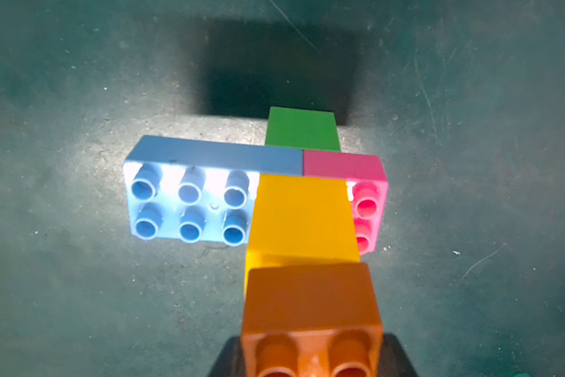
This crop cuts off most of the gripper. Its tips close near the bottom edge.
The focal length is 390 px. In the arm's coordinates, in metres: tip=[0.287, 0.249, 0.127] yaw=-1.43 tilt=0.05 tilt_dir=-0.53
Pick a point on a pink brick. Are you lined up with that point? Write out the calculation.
Pink brick: at (359, 169)
Spot straight below the gripper: (301, 362)
Offset right in the image ≈ 0.024 m
Offset up in the image ≈ 0.018 m
Image right, in the arm's axes = (cos(yaw), sin(yaw)) = (cos(-1.43), sin(-1.43)) = (0.140, -0.990)
Image up, in the arm's axes = (-sin(yaw), cos(yaw)) = (0.990, 0.140)
Move = offset right × image right + offset up × image up = 0.024 × (0.140, -0.990) + 0.018 × (0.990, 0.140) = (0.021, -0.021) m
Target = tip + move = (0.287, 0.249) + (0.021, -0.021) = (0.308, 0.228) m
Length of the move = √(0.021² + (-0.021)²) = 0.030 m
Lined up (within 0.02 m)? 0.030 ≥ 0.02, so no
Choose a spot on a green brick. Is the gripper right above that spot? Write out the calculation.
Green brick: at (298, 128)
Spot straight below the gripper: (301, 362)
Offset right in the image ≈ 0.002 m
Offset up in the image ≈ 0.021 m
Image right, in the arm's axes = (cos(yaw), sin(yaw)) = (cos(-1.43), sin(-1.43)) = (0.140, -0.990)
Image up, in the arm's axes = (-sin(yaw), cos(yaw)) = (0.990, 0.140)
Move = offset right × image right + offset up × image up = 0.002 × (0.140, -0.990) + 0.021 × (0.990, 0.140) = (0.021, 0.001) m
Target = tip + move = (0.287, 0.249) + (0.021, 0.001) = (0.308, 0.250) m
Length of the move = √(0.021² + 0.001²) = 0.021 m
Lined up (within 0.02 m)? 0.021 ≥ 0.02, so no
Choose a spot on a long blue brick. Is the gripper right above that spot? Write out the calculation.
Long blue brick: at (191, 181)
Spot straight below the gripper: (301, 362)
Offset right in the image ≈ -0.037 m
Offset up in the image ≈ 0.017 m
Image right, in the arm's axes = (cos(yaw), sin(yaw)) = (cos(-1.43), sin(-1.43)) = (0.140, -0.990)
Image up, in the arm's axes = (-sin(yaw), cos(yaw)) = (0.990, 0.140)
Move = offset right × image right + offset up × image up = -0.037 × (0.140, -0.990) + 0.017 × (0.990, 0.140) = (0.012, 0.039) m
Target = tip + move = (0.287, 0.249) + (0.012, 0.039) = (0.299, 0.288) m
Length of the move = √(0.012² + 0.039²) = 0.041 m
Lined up (within 0.02 m)? 0.041 ≥ 0.02, so no
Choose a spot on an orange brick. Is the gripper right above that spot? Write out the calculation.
Orange brick: at (313, 331)
Spot straight below the gripper: (301, 362)
Offset right in the image ≈ 0.003 m
Offset up in the image ≈ 0.016 m
Image right, in the arm's axes = (cos(yaw), sin(yaw)) = (cos(-1.43), sin(-1.43)) = (0.140, -0.990)
Image up, in the arm's axes = (-sin(yaw), cos(yaw)) = (0.990, 0.140)
Move = offset right × image right + offset up × image up = 0.003 × (0.140, -0.990) + 0.016 × (0.990, 0.140) = (0.016, -0.001) m
Target = tip + move = (0.287, 0.249) + (0.016, -0.001) = (0.303, 0.248) m
Length of the move = √(0.016² + (-0.001)²) = 0.016 m
Lined up (within 0.02 m)? 0.016 < 0.02, so yes
